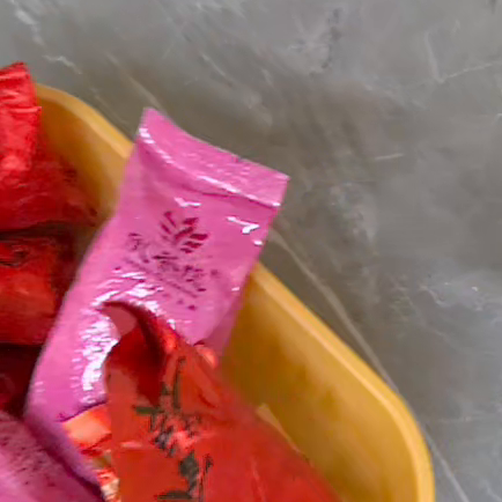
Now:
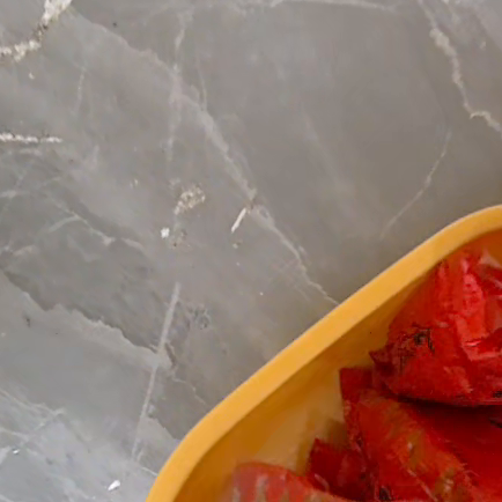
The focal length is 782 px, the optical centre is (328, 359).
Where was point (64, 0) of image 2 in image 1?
out of view
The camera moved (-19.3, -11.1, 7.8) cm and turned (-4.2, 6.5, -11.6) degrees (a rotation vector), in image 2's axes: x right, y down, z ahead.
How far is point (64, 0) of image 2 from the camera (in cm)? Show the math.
Same point in image 1: out of view, so can't triangulate
Depth ≈ 24.4 cm
